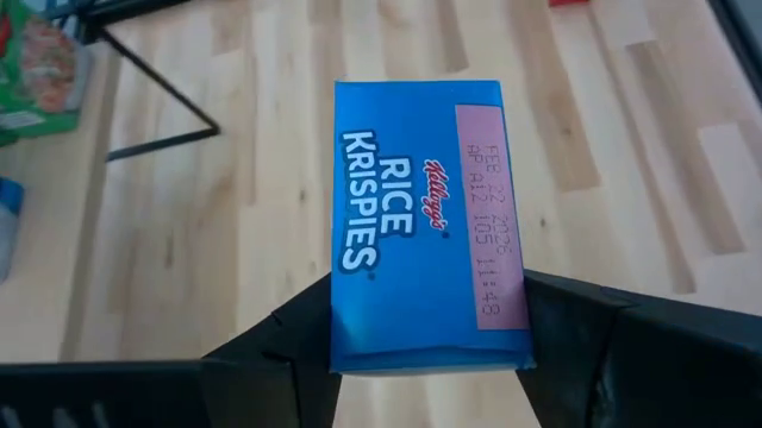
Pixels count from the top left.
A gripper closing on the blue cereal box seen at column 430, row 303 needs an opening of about 4.2 centimeters.
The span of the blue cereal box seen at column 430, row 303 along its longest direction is 7.0 centimeters.
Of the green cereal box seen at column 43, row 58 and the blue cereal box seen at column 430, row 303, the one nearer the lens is the blue cereal box.
